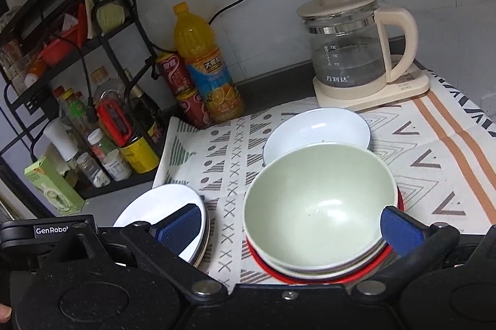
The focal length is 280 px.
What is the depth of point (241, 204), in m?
0.43
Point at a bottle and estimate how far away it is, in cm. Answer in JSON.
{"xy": [193, 33], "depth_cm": 50.9}
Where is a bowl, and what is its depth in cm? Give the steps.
Pixel: (337, 125)
Edges: (266, 140), (367, 124)
Size in the image = √((367 - 266)² + (140 - 124)²) = 102 px
Actual size ≈ 17.3 cm
Distance = focal length · actual size / size in the image = 280 · 17.3 / 102 = 47.5 cm
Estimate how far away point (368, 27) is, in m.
0.43
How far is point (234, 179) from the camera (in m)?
0.48
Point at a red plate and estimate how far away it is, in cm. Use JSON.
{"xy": [372, 265], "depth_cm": 22.0}
